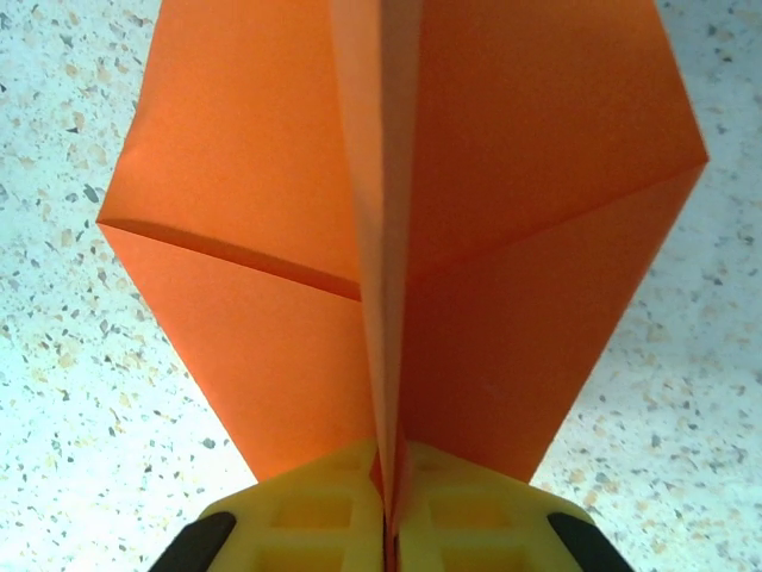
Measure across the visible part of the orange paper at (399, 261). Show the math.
Actual span ≈ 9.2 cm
Opposite edges: (123, 261), (649, 261)
Apparent span = 649 − 123 = 526 px
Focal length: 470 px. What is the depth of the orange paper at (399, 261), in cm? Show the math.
Depth = focal length × actual span / apparent span = 470 × 9.2 / 526 = 8.2 cm
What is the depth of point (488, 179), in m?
0.076
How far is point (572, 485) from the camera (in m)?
0.118
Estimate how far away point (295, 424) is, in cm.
9.1
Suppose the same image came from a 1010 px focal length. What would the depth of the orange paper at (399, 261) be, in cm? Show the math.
Depth = focal length × actual span / apparent span = 1010 × 9.2 / 526 = 17.7 cm
